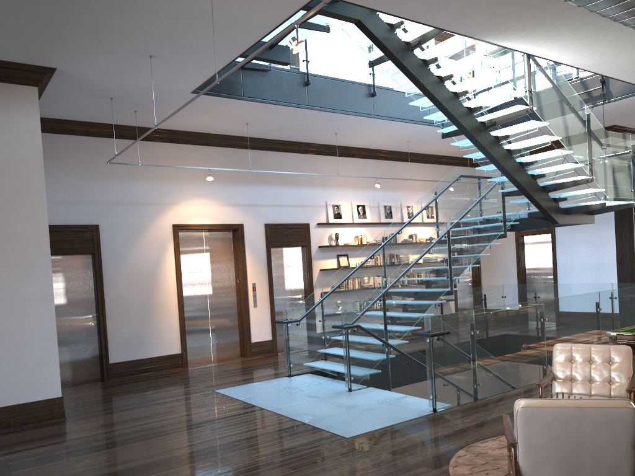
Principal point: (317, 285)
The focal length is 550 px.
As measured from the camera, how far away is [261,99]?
8709mm

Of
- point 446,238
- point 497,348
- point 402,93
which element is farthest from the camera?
point 402,93

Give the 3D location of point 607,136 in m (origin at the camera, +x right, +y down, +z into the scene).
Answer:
(4.57, -2.34, 8.67)

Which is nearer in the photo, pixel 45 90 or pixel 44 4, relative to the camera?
pixel 44 4

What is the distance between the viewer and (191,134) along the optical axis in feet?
33.7

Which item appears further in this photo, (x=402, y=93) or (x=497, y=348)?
(x=402, y=93)

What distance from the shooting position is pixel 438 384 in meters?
6.31

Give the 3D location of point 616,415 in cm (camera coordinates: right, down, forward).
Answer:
(171, 75, 315)

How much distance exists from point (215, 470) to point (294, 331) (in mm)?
4189

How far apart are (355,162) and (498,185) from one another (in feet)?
13.7

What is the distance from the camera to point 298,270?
1201cm

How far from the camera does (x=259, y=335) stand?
1122 centimetres

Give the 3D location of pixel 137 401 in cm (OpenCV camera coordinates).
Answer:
(-254, 165, 774)

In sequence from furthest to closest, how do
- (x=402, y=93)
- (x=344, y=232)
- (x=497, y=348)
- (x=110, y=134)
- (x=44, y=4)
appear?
(x=344, y=232) > (x=402, y=93) > (x=110, y=134) > (x=497, y=348) > (x=44, y=4)

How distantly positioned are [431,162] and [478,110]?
21.0 ft

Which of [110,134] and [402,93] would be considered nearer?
[110,134]

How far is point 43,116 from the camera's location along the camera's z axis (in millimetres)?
8752

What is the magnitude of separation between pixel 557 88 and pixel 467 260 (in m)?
2.85

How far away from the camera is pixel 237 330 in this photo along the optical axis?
1125 cm

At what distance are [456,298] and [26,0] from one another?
8.77m

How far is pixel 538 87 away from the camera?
25.0 ft

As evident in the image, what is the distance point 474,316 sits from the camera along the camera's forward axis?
6687mm

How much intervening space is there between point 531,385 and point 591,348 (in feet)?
7.47
